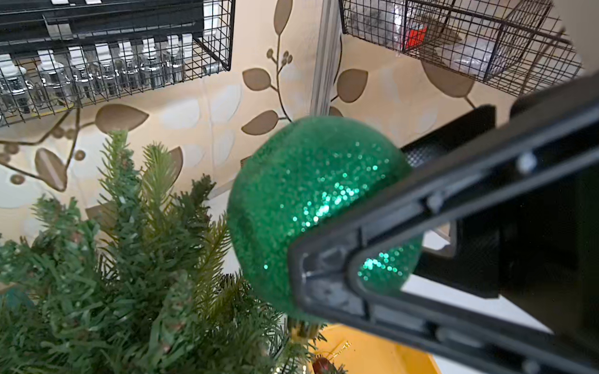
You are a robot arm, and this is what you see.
Which is nearer to the camera, would you say: pixel [201, 340] or pixel [46, 13]? Answer: pixel [201, 340]
Give me the range from the camera to pixel [309, 168]. Use millimeters. Roughly is fine. Answer: 77
Distance of pixel [309, 168] relative to pixel [46, 13] (millimeters)? Roughly is fine. Answer: 318
What's the camera's distance to pixel [139, 273] (millimeters)? Roughly is fine. Answer: 143
